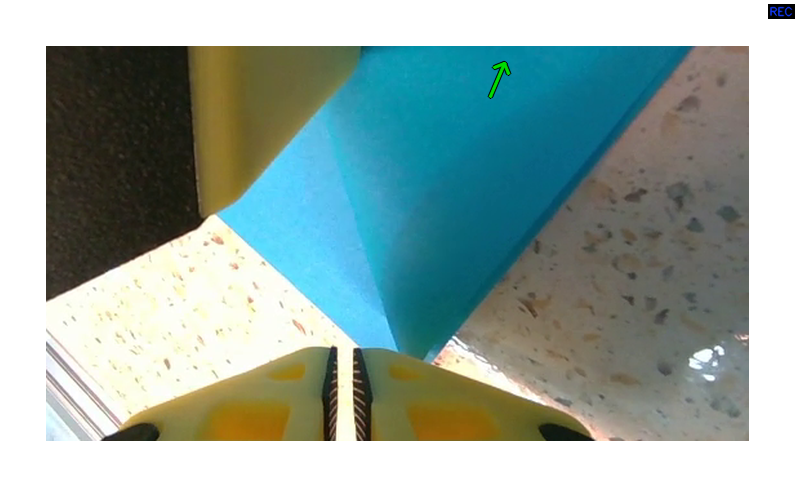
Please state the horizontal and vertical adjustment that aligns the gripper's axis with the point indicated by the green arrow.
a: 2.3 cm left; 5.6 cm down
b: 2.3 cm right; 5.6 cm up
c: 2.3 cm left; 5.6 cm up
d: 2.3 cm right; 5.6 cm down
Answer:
b: 2.3 cm right; 5.6 cm up
